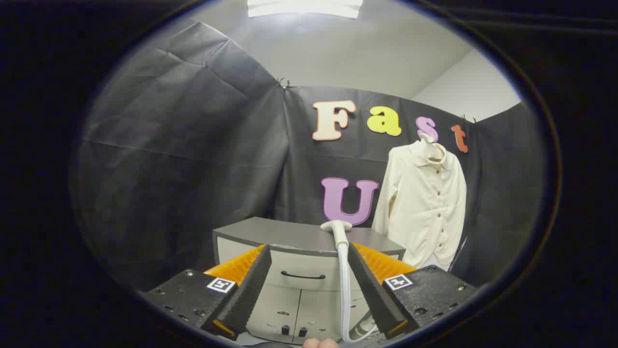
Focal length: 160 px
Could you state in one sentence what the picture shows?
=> The picture shows a wide-angle, gripper-mounted view of a cabinet, a white hosed device and a hanging cream shirt against a black, letter-decorated backdrop.
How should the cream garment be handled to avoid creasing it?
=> Lift it gently by its hanger.
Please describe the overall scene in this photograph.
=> A cream button-up garment hangs in front of a black backdrop decorated with large colourful letters. A cabinet with a dark top stands nearby, and a white device with a hose rests at its edge. The two jaws of a gripper extend into the view from below.
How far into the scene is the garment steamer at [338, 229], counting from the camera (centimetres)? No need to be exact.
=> 40 cm
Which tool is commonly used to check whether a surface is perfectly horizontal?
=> A spirit level.
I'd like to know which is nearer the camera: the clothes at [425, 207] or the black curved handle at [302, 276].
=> the black curved handle
